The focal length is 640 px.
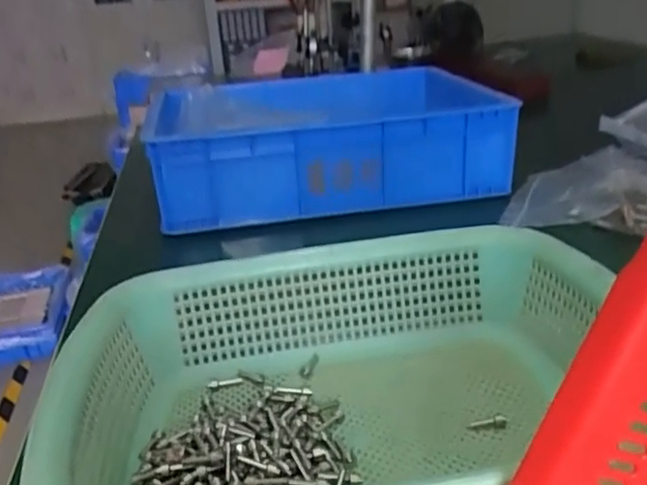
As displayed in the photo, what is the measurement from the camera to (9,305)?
177.6 cm

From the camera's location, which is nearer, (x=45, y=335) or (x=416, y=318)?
(x=416, y=318)

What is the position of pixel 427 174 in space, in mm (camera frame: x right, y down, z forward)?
(115, -75, 700)

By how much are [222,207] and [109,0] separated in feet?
6.88

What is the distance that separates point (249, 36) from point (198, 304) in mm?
2097

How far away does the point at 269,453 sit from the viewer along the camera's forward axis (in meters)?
0.34

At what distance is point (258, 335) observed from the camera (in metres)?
0.43

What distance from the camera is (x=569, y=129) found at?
3.752ft

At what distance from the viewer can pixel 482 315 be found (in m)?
0.44

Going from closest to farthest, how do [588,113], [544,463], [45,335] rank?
[544,463], [588,113], [45,335]

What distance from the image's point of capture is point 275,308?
0.43m

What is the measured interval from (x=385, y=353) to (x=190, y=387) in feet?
0.44

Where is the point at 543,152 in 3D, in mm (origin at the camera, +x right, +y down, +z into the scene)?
(402, -165, 1161)

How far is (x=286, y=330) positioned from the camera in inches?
17.07

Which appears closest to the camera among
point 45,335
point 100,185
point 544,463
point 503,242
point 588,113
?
point 544,463

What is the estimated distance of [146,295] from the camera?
40.2 cm

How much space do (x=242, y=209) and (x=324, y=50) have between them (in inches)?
19.12

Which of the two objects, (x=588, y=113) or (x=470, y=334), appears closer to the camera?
(x=470, y=334)

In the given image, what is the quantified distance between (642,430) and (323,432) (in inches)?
8.01

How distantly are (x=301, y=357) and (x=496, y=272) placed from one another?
14.5 centimetres

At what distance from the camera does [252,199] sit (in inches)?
25.66

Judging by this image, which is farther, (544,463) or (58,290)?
(58,290)

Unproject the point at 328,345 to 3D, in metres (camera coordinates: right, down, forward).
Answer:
(0.003, 0.071, 0.438)
